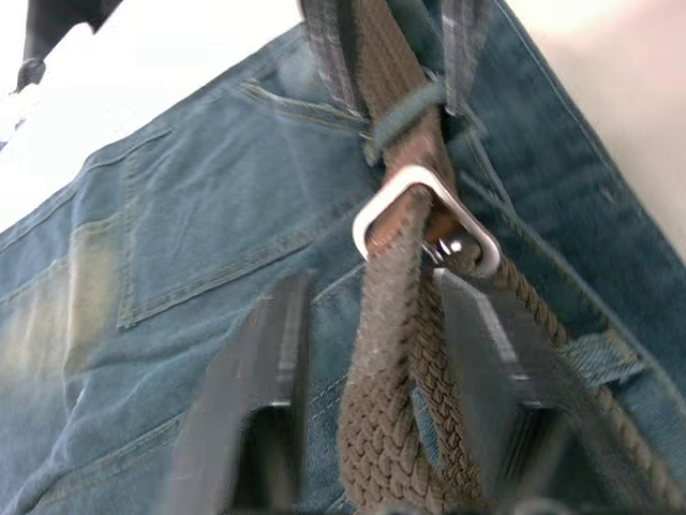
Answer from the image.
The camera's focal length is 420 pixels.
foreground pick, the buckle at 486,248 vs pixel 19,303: The buckle at 486,248
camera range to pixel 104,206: 13 in
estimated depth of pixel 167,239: 11 in
